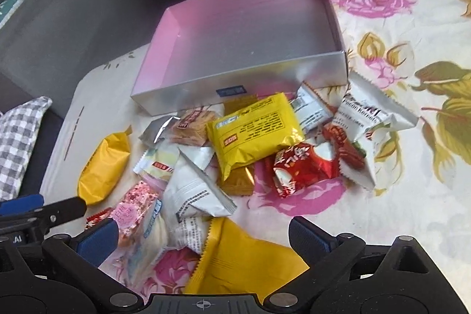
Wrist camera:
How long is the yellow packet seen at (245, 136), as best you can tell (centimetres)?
7.8 cm.
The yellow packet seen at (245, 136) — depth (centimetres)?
About 23.2 cm.
